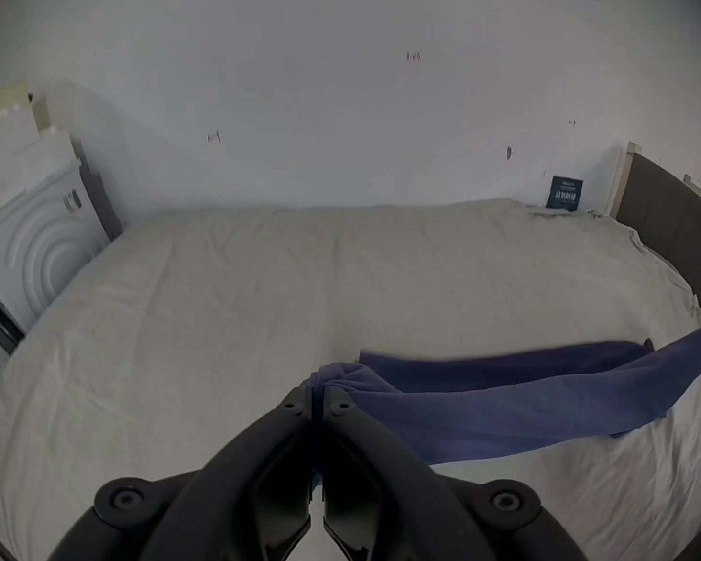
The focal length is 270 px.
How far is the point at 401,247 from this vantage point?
2.090 feet

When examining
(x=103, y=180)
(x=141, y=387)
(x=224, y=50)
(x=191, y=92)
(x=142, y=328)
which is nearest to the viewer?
(x=141, y=387)

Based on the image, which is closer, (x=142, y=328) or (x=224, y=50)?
(x=142, y=328)

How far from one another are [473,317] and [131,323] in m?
0.68

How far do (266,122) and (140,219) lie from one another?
2.412 ft

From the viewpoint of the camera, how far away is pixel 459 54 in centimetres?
57.1

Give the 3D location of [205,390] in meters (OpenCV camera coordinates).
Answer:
(-0.215, 0.170, 0.350)

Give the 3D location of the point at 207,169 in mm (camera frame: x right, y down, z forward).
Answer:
(-495, -394, 809)

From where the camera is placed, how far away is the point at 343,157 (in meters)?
0.80

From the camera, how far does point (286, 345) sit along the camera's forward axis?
0.42 metres

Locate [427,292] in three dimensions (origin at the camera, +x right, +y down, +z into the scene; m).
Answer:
(0.149, 0.023, 0.513)

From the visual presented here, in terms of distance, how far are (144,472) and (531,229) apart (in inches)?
40.44

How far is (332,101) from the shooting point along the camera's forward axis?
682 mm

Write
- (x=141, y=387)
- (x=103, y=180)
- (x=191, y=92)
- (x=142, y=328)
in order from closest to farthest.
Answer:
1. (x=141, y=387)
2. (x=142, y=328)
3. (x=191, y=92)
4. (x=103, y=180)

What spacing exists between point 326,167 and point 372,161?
14.8 cm

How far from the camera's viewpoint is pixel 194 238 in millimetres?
706

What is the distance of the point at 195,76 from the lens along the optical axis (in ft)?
1.95

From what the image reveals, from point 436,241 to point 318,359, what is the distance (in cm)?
42.3

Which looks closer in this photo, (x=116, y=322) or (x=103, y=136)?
(x=116, y=322)

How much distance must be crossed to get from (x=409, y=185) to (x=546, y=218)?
0.49m

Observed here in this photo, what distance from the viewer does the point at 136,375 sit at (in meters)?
0.35

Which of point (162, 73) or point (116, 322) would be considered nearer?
point (116, 322)

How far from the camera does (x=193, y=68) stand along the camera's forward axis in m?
0.57
